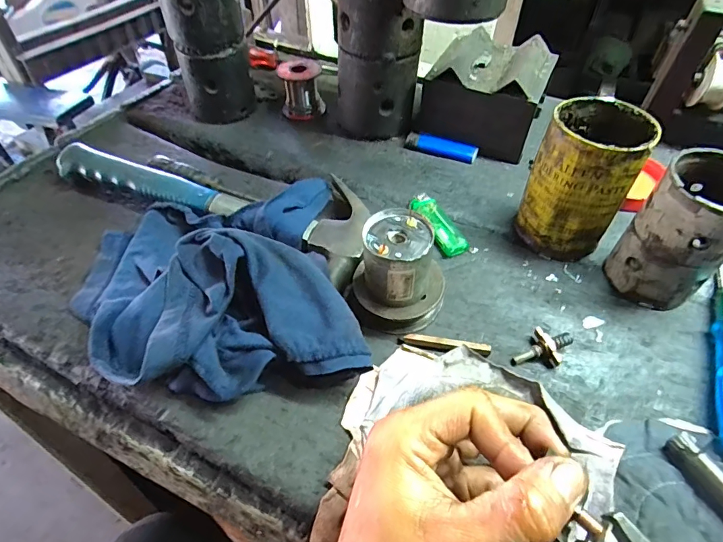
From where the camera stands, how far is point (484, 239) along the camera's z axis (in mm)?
411

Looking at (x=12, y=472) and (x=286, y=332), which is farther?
(x=12, y=472)

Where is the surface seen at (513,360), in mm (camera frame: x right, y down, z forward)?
(112, 66, 325)

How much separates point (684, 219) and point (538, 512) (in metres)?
0.235

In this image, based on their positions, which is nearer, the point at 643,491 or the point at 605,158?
the point at 643,491

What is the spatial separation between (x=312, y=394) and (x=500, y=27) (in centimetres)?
91.9

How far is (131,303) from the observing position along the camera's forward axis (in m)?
0.317

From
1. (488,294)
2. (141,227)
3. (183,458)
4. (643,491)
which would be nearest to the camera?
(643,491)

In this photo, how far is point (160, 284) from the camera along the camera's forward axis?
1.053 feet

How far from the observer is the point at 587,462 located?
0.265m

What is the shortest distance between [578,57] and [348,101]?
8.224ft

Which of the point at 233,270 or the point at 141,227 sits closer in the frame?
the point at 233,270

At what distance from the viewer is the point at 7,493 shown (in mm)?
1046

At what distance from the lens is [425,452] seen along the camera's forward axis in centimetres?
20.4

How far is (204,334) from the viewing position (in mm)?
294

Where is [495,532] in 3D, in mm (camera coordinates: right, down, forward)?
(52, 101, 170)

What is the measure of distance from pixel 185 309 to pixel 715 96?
549 mm

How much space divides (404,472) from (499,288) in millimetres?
213

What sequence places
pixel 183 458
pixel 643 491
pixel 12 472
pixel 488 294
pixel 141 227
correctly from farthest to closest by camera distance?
1. pixel 12 472
2. pixel 141 227
3. pixel 488 294
4. pixel 183 458
5. pixel 643 491

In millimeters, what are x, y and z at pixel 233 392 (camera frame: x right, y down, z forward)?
(-83, 78, 284)

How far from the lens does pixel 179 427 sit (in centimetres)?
29.5

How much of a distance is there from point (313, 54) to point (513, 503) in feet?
2.150

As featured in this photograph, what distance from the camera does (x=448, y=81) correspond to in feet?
1.509
